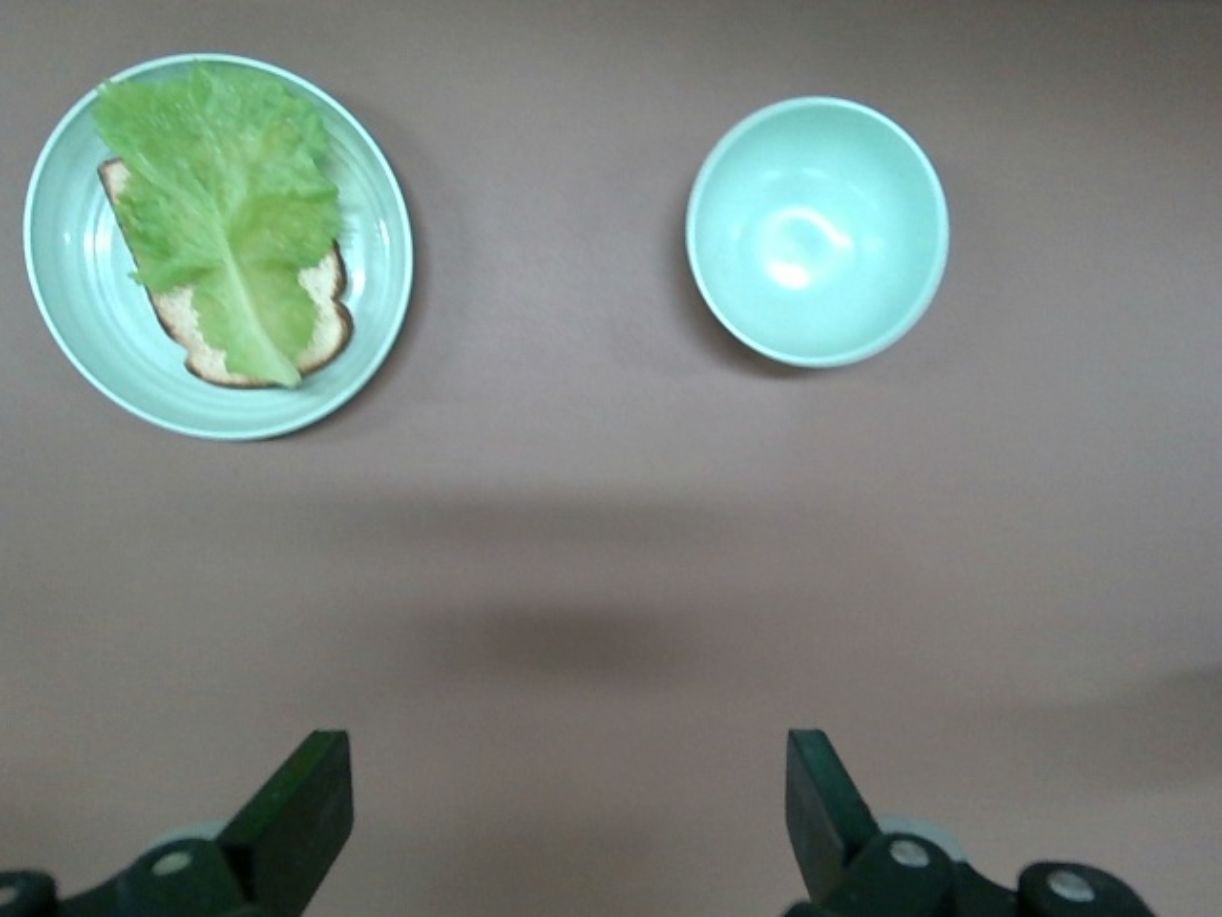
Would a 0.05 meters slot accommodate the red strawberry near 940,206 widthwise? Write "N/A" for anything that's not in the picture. N/A
